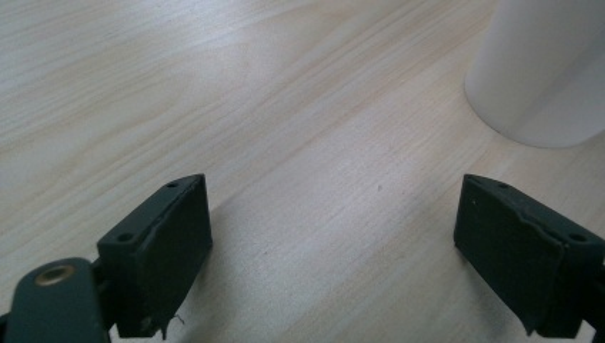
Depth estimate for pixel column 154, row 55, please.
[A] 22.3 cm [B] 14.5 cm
B
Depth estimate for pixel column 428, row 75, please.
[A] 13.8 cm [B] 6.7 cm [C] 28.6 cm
A
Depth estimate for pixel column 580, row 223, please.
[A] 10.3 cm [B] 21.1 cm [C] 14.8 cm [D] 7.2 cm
A
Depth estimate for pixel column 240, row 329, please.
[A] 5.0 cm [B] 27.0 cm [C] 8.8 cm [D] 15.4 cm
C
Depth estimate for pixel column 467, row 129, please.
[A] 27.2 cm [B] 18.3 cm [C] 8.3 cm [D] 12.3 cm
D
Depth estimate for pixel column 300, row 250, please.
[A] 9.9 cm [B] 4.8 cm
A
